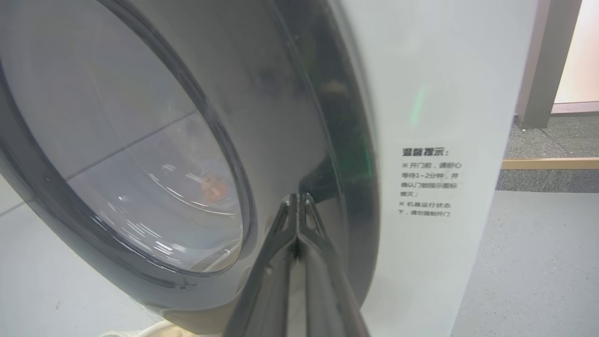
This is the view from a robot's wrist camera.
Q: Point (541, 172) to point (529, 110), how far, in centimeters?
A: My estimate is 26 centimeters.
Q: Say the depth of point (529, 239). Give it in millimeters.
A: Estimated at 563 millimeters.
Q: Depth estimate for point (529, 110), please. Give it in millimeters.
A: It's 768 millimeters away.
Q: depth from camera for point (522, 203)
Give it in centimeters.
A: Point (522, 203) sits about 66 centimeters away.
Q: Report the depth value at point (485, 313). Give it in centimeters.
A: I'd say 45 centimeters.
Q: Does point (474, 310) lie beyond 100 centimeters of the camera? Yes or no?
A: no
